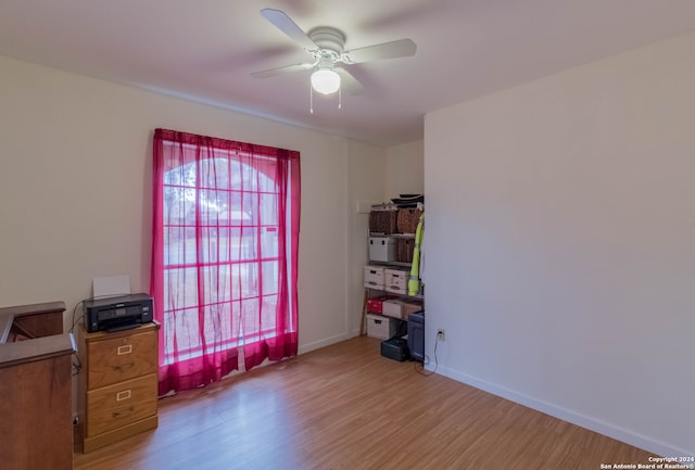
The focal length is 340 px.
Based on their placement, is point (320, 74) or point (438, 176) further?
point (438, 176)

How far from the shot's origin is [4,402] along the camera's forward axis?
4.43 feet

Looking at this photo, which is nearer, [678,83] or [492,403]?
[678,83]

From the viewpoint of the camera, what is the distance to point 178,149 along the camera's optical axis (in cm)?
282

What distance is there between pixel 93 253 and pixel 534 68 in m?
3.47

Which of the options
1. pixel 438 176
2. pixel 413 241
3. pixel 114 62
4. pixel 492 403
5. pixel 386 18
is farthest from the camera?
pixel 413 241

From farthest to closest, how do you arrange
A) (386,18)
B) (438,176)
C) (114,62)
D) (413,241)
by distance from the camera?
(413,241)
(438,176)
(114,62)
(386,18)

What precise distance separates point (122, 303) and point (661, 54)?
382cm

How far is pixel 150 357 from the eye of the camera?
2391mm

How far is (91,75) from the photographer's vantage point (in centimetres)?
246

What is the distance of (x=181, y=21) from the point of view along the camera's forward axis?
182cm

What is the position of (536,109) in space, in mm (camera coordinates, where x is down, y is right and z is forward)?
(-962, 1447, 2582)

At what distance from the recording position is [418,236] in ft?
11.3

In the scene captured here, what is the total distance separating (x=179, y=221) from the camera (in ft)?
9.31

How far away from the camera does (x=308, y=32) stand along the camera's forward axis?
75.8 inches

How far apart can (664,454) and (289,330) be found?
3.00m

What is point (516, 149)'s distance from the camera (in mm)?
2711

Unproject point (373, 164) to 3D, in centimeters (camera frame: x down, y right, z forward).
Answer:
(-96, 35, 459)

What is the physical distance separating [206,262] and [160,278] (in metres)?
0.39

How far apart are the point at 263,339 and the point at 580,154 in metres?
3.14

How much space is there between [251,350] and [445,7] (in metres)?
3.12

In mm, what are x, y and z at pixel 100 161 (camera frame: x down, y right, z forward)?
(-552, -1848, 2529)

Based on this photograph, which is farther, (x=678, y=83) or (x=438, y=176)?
(x=438, y=176)
